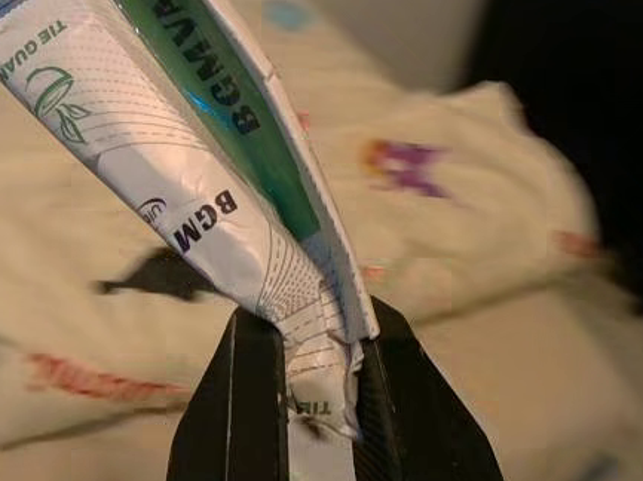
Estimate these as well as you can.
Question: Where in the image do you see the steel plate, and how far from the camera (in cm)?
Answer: I can't find the steel plate in this picture.

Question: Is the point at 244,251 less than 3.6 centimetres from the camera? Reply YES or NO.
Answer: NO

